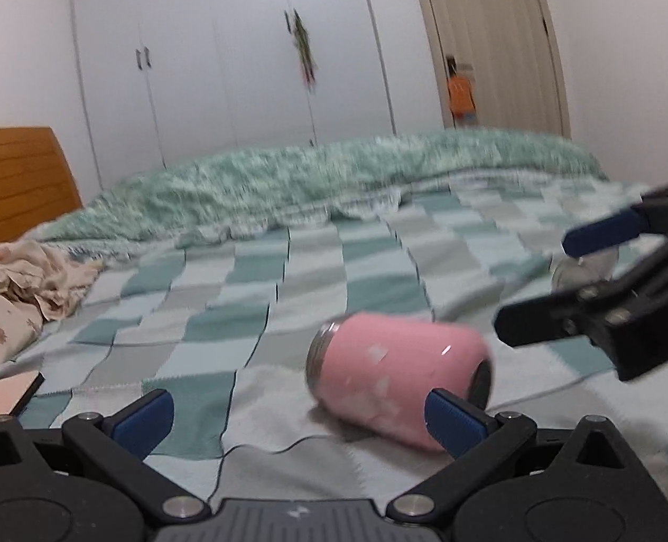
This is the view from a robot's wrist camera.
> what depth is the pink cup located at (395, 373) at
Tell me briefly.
I'd estimate 0.7ft.
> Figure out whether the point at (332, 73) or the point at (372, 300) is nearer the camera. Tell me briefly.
The point at (372, 300) is closer to the camera.
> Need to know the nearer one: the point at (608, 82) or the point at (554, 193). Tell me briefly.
Going with the point at (554, 193).
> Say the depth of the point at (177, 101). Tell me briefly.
Maybe 6.2ft.
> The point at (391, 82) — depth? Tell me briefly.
The point at (391, 82) sits about 6.4ft away.
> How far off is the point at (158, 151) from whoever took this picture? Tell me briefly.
Its depth is about 6.4ft.
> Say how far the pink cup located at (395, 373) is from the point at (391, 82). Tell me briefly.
About 6.8ft apart.
